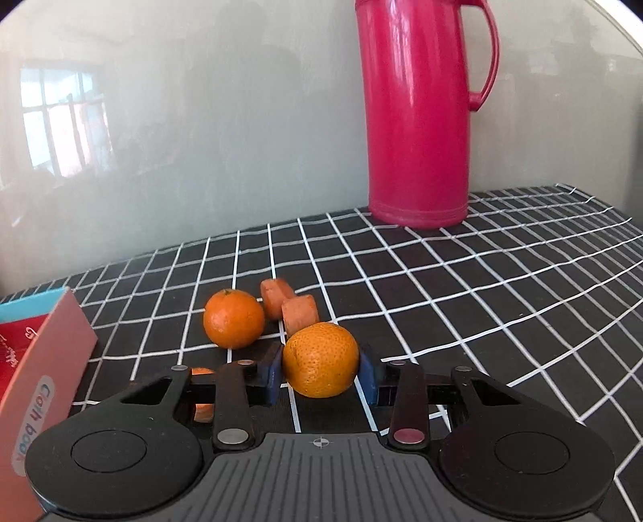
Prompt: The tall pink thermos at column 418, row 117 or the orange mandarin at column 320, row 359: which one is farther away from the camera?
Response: the tall pink thermos

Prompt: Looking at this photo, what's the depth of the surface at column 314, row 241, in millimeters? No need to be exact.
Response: 333 mm

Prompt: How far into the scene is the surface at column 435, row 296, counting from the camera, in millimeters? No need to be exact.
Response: 231 mm

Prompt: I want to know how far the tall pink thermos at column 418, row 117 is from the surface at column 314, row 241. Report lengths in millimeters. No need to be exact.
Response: 184 mm

